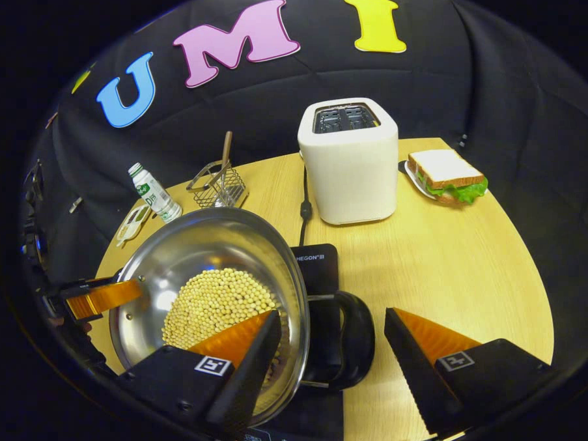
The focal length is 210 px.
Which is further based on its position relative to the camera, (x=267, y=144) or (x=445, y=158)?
(x=267, y=144)

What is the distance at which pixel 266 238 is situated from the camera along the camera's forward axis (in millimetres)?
192

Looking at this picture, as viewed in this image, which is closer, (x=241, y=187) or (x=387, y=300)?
(x=387, y=300)

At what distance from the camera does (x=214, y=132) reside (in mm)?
639

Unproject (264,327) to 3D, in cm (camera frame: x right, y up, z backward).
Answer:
(-2.2, -7.7, -11.8)

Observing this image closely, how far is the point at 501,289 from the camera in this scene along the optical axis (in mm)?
153

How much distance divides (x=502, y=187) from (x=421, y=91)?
48.9cm

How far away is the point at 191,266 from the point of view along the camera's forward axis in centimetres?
26.1

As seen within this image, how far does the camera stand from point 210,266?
257 mm

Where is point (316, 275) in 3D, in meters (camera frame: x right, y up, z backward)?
(0.024, -0.071, -0.230)

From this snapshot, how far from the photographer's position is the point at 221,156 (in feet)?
2.35

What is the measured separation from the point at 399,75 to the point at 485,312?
715 millimetres

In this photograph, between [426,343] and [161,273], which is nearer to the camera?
[426,343]

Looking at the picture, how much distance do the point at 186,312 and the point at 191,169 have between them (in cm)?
70.7

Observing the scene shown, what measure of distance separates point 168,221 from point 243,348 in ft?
1.73

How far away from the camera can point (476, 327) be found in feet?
0.46

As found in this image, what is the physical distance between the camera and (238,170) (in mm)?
595

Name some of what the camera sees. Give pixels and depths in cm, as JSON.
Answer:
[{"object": "induction cooktop", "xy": [317, 260], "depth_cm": 24.3}]
